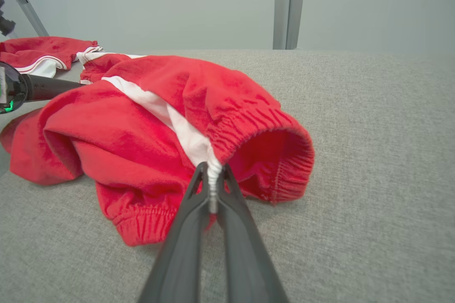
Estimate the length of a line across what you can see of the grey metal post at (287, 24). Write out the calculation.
Real size ~ 6.6 cm
Edge pixels: (273, 24), (299, 25)
Size in the image = sqrt((299 - 273)**2 + (25 - 24)**2) = 26 px
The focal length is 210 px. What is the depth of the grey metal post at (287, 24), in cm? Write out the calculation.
Distance = focal length * real size / size in the image = 210 * 6.6 / 26 = 53.3 cm
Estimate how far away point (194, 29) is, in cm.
62.9
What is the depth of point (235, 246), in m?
0.06
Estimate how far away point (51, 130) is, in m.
0.15
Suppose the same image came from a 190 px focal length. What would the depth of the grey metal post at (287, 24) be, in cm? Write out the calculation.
Distance = focal length * real size / size in the image = 190 * 6.6 / 26 = 48.2 cm
